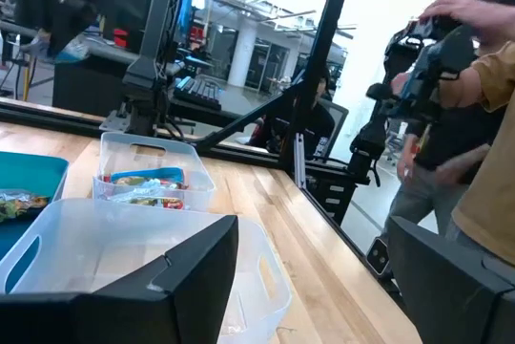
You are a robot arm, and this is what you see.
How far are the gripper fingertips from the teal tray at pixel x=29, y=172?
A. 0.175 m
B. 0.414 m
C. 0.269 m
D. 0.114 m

B

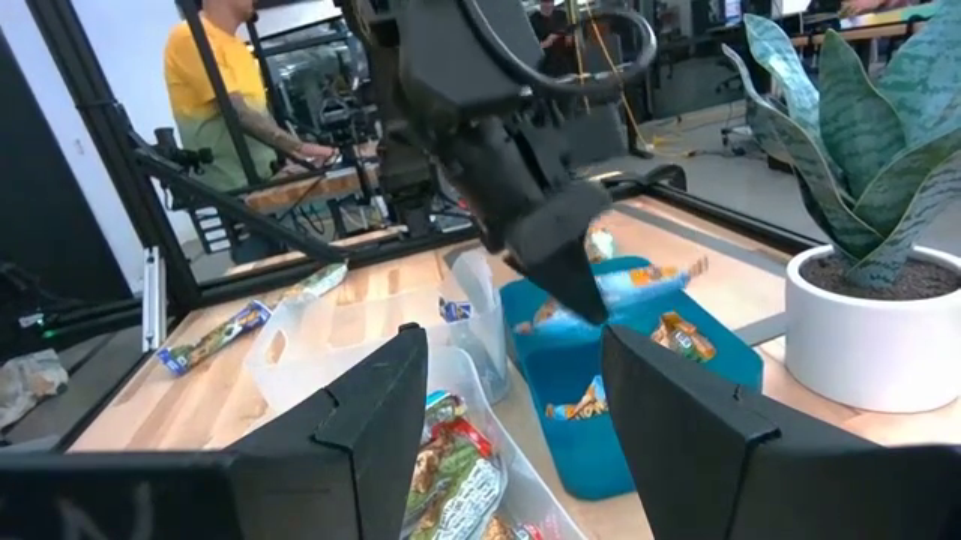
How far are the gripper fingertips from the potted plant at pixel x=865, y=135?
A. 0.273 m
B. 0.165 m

A

